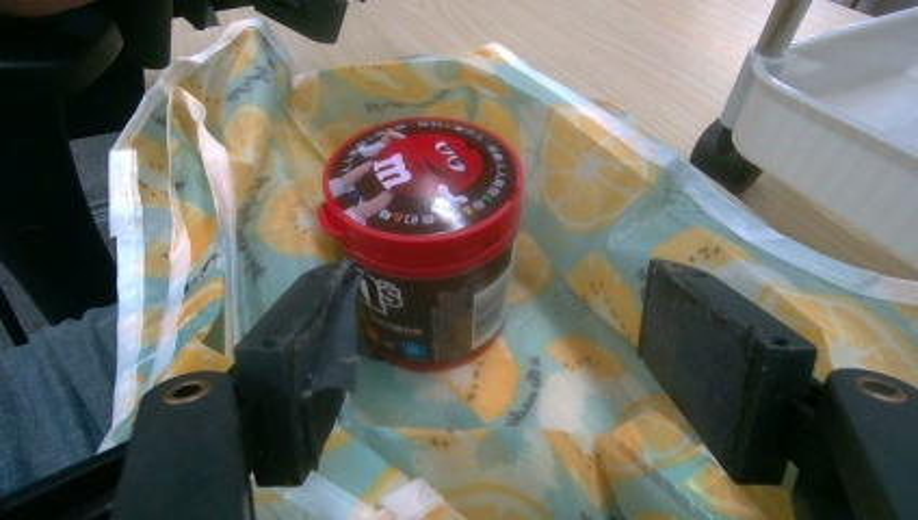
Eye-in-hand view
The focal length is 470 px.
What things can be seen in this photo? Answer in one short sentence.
There is a brown jar with a red lid, a lemon-patterned bag or sheet, black gripper fingers, and part of a white wheeled cart.

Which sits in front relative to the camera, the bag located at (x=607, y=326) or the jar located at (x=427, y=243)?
the jar

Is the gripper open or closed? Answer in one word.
Open

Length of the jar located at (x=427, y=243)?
0.089 metres

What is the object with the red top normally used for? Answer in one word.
Storage

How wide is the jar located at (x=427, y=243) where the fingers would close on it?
0.059 metres

